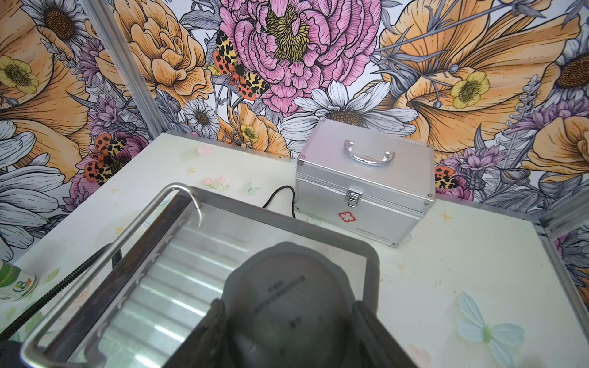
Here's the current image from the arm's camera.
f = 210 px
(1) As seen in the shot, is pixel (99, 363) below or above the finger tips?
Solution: Below
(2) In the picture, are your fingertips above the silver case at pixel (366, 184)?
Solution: No
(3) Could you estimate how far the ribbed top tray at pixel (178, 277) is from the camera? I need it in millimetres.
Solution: 164 millimetres
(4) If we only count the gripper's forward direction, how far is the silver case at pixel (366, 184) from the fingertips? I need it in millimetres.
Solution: 293 millimetres
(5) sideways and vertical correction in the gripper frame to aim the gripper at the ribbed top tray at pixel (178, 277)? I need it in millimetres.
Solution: Left 89 millimetres and down 41 millimetres
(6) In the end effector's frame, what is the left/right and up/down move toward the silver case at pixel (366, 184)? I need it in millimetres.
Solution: Right 143 millimetres and down 73 millimetres
